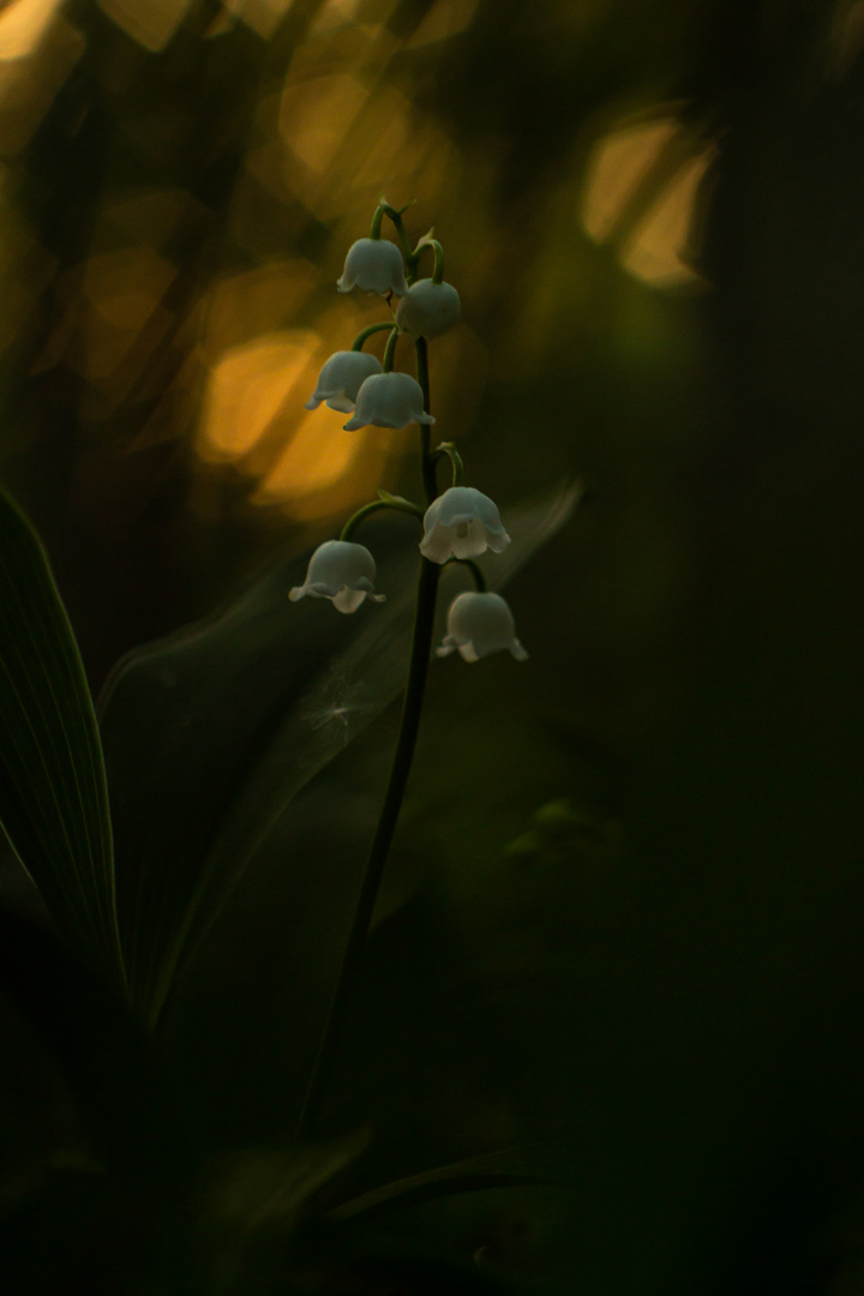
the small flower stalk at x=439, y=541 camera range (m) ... 0.095
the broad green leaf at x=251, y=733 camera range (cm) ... 10.6
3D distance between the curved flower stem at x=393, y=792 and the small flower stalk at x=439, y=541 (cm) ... 2.3
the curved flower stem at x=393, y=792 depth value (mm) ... 91
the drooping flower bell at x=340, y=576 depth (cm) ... 10.3
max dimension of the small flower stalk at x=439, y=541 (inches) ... 3.4
